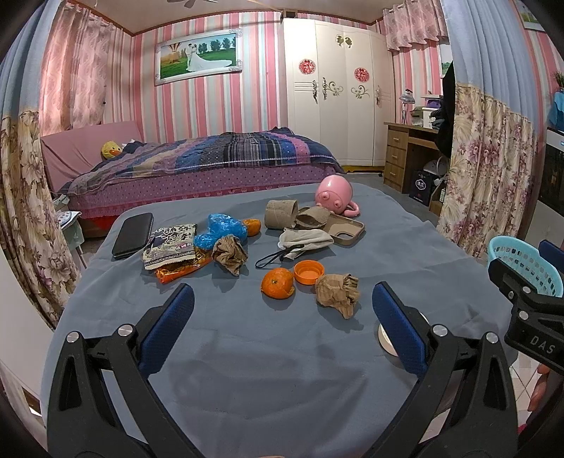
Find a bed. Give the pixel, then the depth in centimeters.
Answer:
[204,166], 121.7 centimeters

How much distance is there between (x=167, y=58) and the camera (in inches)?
87.17

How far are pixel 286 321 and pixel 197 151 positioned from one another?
1.367 m

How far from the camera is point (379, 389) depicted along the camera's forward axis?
0.468ft

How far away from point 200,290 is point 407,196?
2285 millimetres

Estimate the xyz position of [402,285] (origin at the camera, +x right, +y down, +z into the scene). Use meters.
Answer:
(0.169, 0.086, 0.262)

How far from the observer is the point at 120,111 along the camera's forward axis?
2.169 meters

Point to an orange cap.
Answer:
[309, 271]

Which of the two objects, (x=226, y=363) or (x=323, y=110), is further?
(x=323, y=110)

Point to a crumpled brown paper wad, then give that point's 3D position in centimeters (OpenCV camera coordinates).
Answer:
(337, 294), at (6.1, 7.7, 22.4)

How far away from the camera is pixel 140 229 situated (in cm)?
39.2

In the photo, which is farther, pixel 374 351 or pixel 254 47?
pixel 254 47

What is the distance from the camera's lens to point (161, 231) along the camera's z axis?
0.347 m

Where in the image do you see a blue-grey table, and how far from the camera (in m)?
[247, 352], 0.192 m

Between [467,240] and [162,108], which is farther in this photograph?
[162,108]

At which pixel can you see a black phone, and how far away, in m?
[133, 234], 0.375 m

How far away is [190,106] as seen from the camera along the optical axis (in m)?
2.664

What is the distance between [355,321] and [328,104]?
2766 mm

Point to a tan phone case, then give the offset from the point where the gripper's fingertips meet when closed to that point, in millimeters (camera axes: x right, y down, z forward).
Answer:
(347,231), offset (123, -21, 262)

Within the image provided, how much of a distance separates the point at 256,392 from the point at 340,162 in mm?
2918

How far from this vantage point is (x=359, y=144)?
269.1cm

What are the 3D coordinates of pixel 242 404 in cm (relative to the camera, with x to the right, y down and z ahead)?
(-3.4, 15.9, 14.0)

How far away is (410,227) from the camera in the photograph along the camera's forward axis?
1.296ft
